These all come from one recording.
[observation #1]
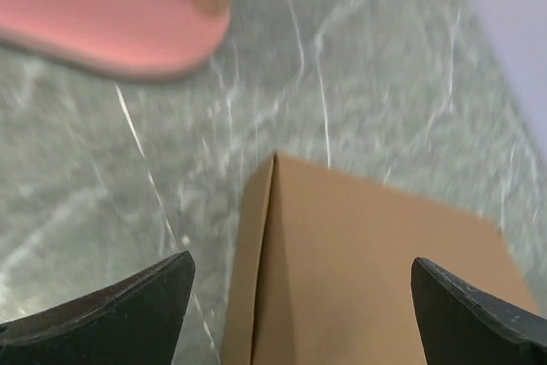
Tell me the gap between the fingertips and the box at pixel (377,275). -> 14.8 cm.
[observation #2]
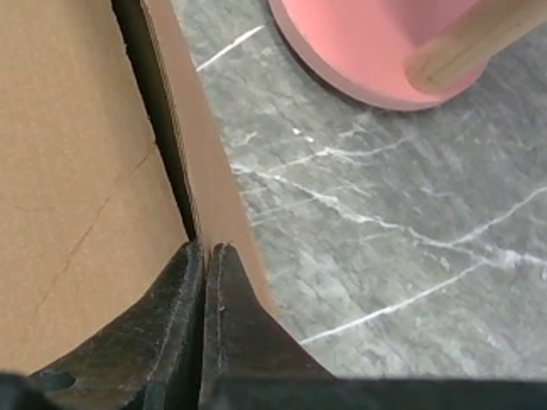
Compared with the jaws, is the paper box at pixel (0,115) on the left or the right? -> Left.
